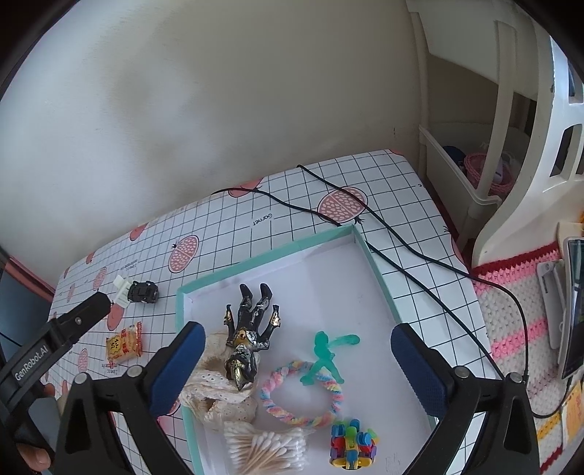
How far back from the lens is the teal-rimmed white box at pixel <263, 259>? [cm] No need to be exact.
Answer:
25 cm.
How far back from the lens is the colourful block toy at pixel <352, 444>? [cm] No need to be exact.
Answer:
12 cm.
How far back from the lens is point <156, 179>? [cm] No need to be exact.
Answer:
42 cm.
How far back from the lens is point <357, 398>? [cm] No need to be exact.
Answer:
17 cm.
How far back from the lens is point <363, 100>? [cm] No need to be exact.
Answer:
32 cm.
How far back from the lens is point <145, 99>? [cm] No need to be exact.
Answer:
27 cm.
